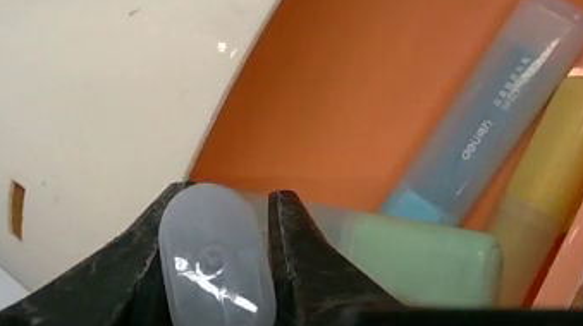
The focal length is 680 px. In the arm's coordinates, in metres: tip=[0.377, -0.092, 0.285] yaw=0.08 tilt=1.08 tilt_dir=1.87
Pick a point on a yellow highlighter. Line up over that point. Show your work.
Yellow highlighter: pixel (564, 146)
Where the gripper would land: (430, 221)
Offset right in the image ~ 0.069 m
Offset up in the image ~ 0.017 m
Image right, in the arm's axes = (cos(yaw), sin(yaw)) = (cos(0.08), sin(0.08)) = (0.997, 0.080)
Image up, in the arm's axes = (-sin(yaw), cos(yaw)) = (-0.080, 0.997)
Move = offset right * image right + offset up * image up = 0.069 * (0.997, 0.080) + 0.017 * (-0.080, 0.997) = (0.067, 0.022) m
Target = tip + move = (0.377, -0.092) + (0.067, 0.022) = (0.444, -0.070) m
Length of the move = sqrt(0.067**2 + 0.022**2) = 0.071 m
Lined up before moving (within 0.02 m)? 0.071 >= 0.02, so no
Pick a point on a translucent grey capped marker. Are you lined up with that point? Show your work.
Translucent grey capped marker: pixel (212, 278)
Where the gripper would land: (430, 221)
Offset right in the image ~ 0.017 m, ignoring height (the point only appears left of the landing spot because of the viewpoint)
Offset up in the image ~ -0.013 m
Image right, in the arm's axes = (cos(yaw), sin(yaw)) = (cos(0.08), sin(0.08)) = (0.997, 0.080)
Image up, in the arm's axes = (-sin(yaw), cos(yaw)) = (-0.080, 0.997)
Move = offset right * image right + offset up * image up = 0.017 * (0.997, 0.080) + (-0.013) * (-0.080, 0.997) = (0.018, -0.012) m
Target = tip + move = (0.377, -0.092) + (0.018, -0.012) = (0.395, -0.104) m
Length of the move = sqrt(0.018**2 + (-0.012)**2) = 0.022 m
Lined up (within 0.02 m)? 0.022 >= 0.02, so no
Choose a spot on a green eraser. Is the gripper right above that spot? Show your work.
Green eraser: pixel (418, 254)
Where the gripper would land: (430, 221)
Offset right in the image ~ 0.031 m
Offset up in the image ~ -0.013 m
Image right, in the arm's axes = (cos(yaw), sin(yaw)) = (cos(0.08), sin(0.08)) = (0.997, 0.080)
Image up, in the arm's axes = (-sin(yaw), cos(yaw)) = (-0.080, 0.997)
Move = offset right * image right + offset up * image up = 0.031 * (0.997, 0.080) + (-0.013) * (-0.080, 0.997) = (0.032, -0.010) m
Target = tip + move = (0.377, -0.092) + (0.032, -0.010) = (0.409, -0.102) m
Length of the move = sqrt(0.032**2 + (-0.010)**2) = 0.034 m
Lined up (within 0.02 m)? 0.034 >= 0.02, so no
